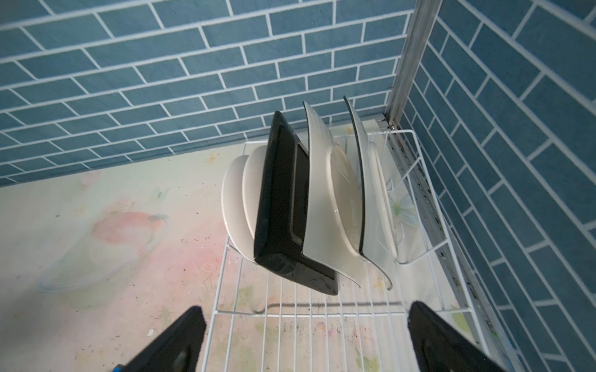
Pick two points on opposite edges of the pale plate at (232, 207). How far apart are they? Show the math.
Actual size ≈ 13.7 cm
Opposite edges: (233, 160), (239, 252)
Size in pixels = √((239 - 233)² + (252 - 160)²) = 92 px
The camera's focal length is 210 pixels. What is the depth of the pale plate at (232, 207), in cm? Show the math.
Distance from the camera = focal length · actual size / size in pixels = 210 · 13.7 / 92 = 31.3 cm
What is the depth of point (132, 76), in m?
0.436
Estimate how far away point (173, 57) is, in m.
0.420
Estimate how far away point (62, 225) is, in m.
0.508
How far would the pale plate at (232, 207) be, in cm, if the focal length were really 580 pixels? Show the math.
Distance from the camera = focal length · actual size / size in pixels = 580 · 13.7 / 92 = 86.4 cm
